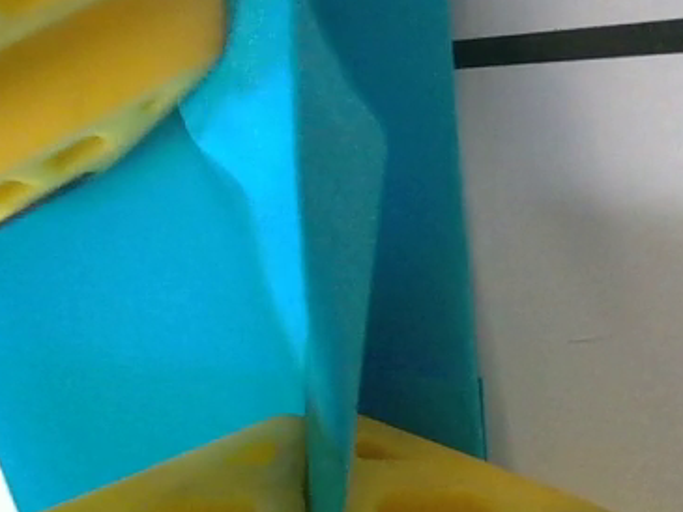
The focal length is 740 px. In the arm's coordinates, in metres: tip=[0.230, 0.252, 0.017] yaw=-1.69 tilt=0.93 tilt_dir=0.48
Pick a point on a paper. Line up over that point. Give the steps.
Paper: pixel (167, 324)
Spot straight below the gripper: (349, 448)
Error right in the picture ~ -0.032 m
Error up in the picture ~ 0.018 m
Picture right, in the arm's axes = (cos(yaw), sin(yaw)) = (cos(-1.69), sin(-1.69)) = (-0.119, -0.993)
Picture up, in the arm's axes = (-sin(yaw), cos(yaw)) = (0.993, -0.119)
Move = error right * picture right + error up * picture up = -0.032 * (-0.119, -0.993) + 0.018 * (0.993, -0.119) = (0.022, 0.030) m
Target = tip + move = (0.230, 0.252) + (0.022, 0.030) = (0.252, 0.282) m
Distance to move = sqrt(0.022**2 + 0.030**2) = 0.037 m
Lined up before moving (within 0.02 m)? 0.037 >= 0.02, so no
